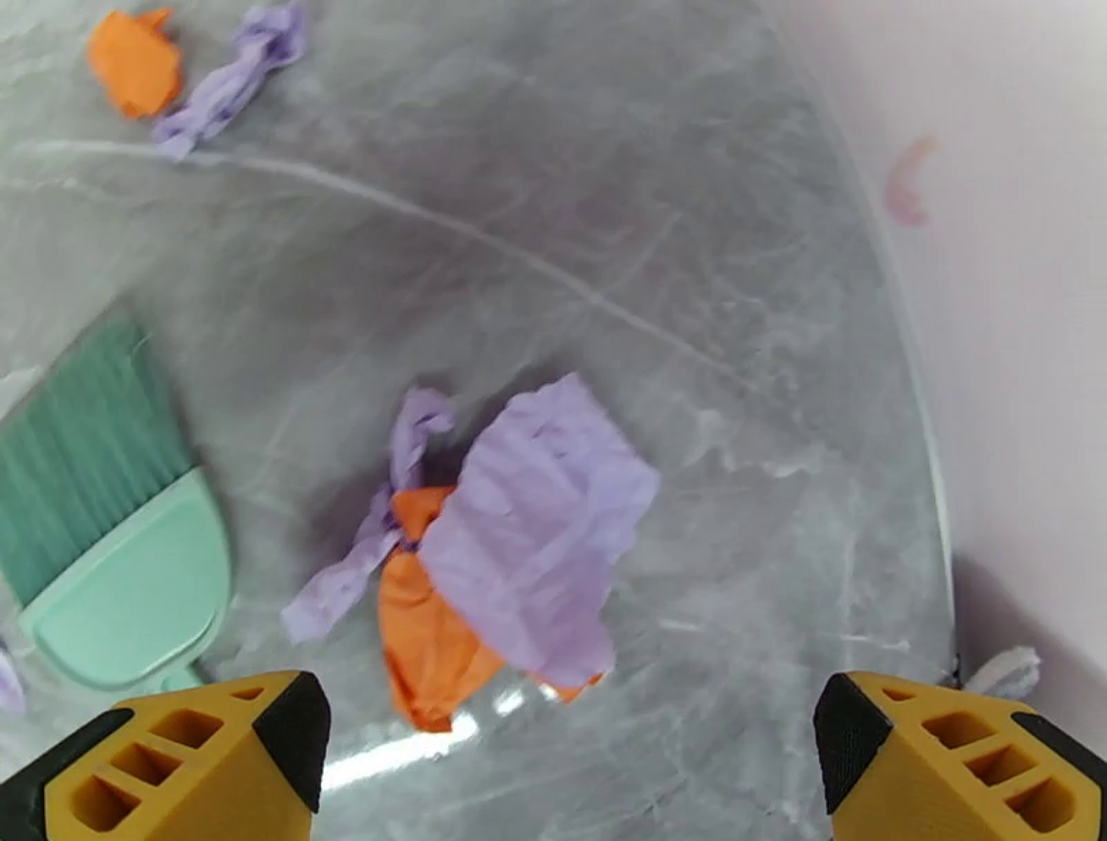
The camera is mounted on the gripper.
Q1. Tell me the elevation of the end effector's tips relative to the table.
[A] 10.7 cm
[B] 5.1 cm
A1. [A]

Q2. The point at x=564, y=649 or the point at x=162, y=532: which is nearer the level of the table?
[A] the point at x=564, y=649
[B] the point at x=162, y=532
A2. [B]

